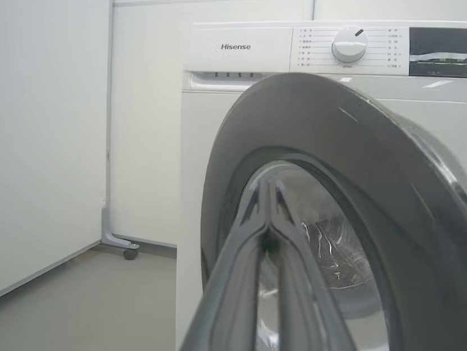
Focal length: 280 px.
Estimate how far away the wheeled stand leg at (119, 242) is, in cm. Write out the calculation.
Actual size: about 23.3 cm
Endpoints: (101, 221), (133, 259)
Size in pixels = sqrt((133 - 101)^2 + (259 - 221)^2) = 50 px
Depth = focal length * actual size / size in pixels = 280 * 23.3 / 50 = 130.5 cm
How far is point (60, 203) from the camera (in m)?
1.054
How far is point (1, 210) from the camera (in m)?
0.844
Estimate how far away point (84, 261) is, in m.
1.215
